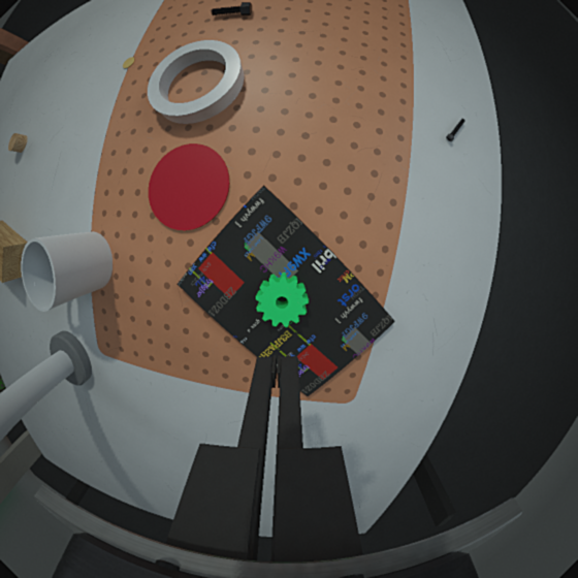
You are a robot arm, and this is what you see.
The coaster located at 189,187 is at a depth of 220 mm.
The coin located at 128,62 is at a depth of 174 mm.
The distance from the camera to the book located at 303,256 is 231 mm.
Along the optical axis, the block located at 14,255 is offset behind the mug located at 70,267 by 37 mm.
The camera is separated from the spot at 439,260 by 242 mm.
Checking the spot at 104,330 against the spot at 170,58, the farther from the camera turns out to be the spot at 104,330.
Going straight from the book located at 303,256 to the mug located at 70,267 covers 234 mm.
Measured point to point, the coin located at 128,62 and the coaster located at 189,187 are 231 mm apart.
